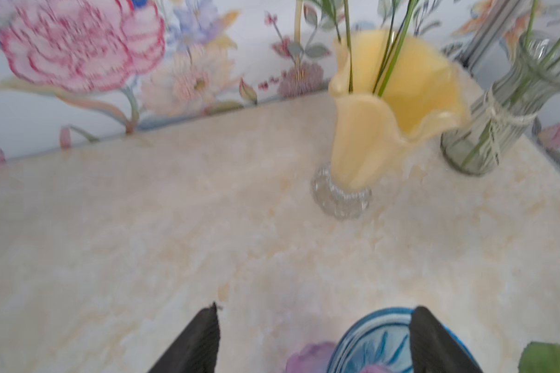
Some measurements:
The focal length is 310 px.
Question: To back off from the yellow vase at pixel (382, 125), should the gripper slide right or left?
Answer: left

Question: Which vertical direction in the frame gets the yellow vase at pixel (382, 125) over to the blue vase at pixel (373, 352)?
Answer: down

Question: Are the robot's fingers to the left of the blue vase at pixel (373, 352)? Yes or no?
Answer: yes

